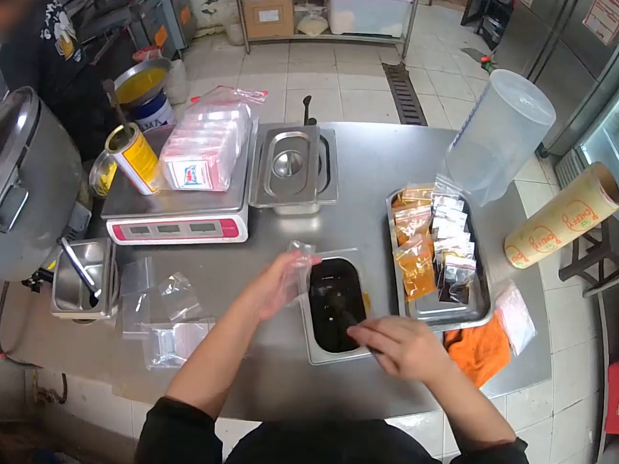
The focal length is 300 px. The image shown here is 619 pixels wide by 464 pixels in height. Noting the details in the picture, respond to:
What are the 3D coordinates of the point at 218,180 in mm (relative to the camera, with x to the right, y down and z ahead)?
(-158, -90, 494)

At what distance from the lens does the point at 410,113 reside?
1.895 metres

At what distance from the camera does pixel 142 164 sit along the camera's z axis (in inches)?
18.16

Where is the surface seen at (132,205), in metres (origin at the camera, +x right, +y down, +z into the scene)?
(-0.373, -0.058, 0.541)

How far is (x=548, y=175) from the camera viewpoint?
178.6cm

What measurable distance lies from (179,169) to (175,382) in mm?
357

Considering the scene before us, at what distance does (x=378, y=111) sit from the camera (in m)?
1.873

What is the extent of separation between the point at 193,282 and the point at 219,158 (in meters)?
0.252

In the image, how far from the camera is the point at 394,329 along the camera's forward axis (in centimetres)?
31.0

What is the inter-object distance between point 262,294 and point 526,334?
556mm

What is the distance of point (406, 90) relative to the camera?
6.634 feet

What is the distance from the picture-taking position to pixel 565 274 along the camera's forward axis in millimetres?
1381

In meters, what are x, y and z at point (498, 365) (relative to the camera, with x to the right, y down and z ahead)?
(0.385, 0.269, 0.464)

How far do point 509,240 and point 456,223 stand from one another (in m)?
0.151

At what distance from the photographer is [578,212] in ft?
1.154

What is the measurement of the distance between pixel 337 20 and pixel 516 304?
2.469m

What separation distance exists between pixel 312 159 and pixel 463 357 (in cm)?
47.8

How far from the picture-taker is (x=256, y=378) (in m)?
0.566
